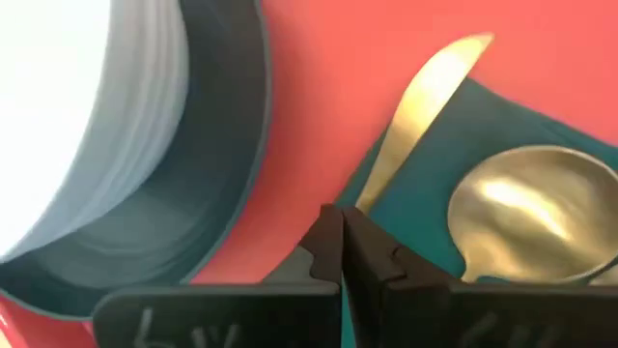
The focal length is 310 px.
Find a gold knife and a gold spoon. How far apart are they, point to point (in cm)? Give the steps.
Gold knife: at (424, 97), depth ≈ 12.6 cm
Gold spoon: at (526, 213), depth ≈ 11.5 cm
Offset in the image plane ≈ 5.7 cm
Depth offset = 12.6 − 11.5 = 1.1 cm
Straight-line distance = √(offset in the image plane² + depth offset²) = √(5.7² + 1.1²) = 5.8 cm
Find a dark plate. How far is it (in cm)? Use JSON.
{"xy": [224, 145], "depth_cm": 15.0}
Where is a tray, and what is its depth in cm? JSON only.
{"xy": [337, 78], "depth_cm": 14.1}
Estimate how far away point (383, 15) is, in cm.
13.6
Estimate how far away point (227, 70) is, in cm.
14.9
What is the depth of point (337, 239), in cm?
8.1
